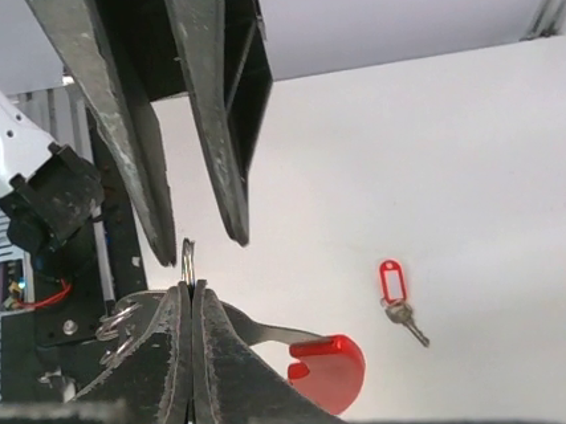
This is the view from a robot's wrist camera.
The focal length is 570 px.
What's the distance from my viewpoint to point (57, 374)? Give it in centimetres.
50.4

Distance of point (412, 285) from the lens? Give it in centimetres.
61.2

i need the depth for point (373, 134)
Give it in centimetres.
76.1

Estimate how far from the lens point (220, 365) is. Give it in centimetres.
9.2

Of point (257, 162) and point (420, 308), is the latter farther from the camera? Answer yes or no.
no

